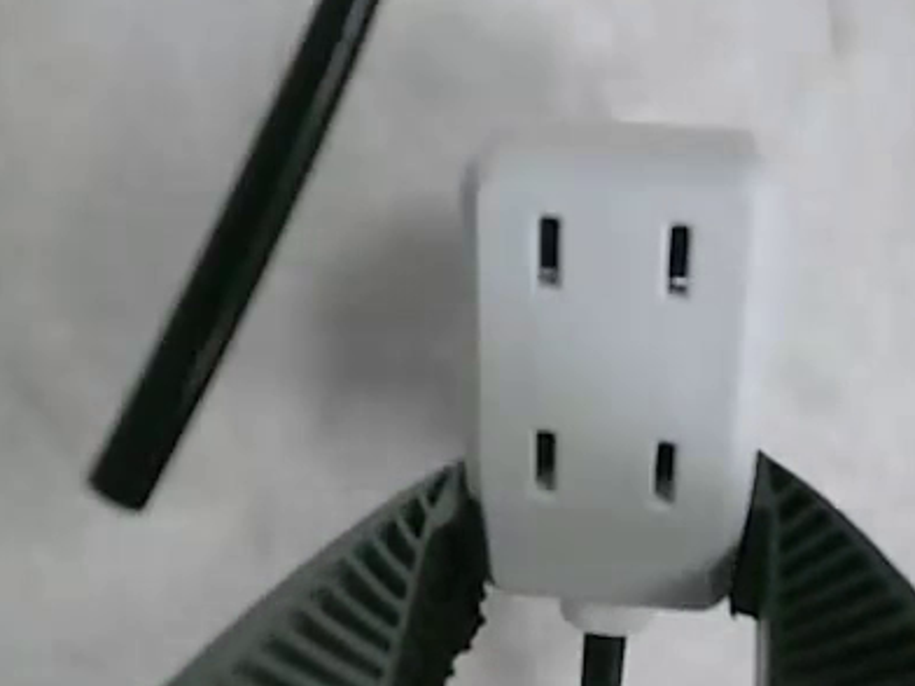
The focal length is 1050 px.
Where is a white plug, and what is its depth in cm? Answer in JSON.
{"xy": [617, 234], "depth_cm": 9.8}
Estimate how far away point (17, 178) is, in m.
0.142
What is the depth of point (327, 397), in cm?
14.8
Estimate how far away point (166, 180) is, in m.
0.143
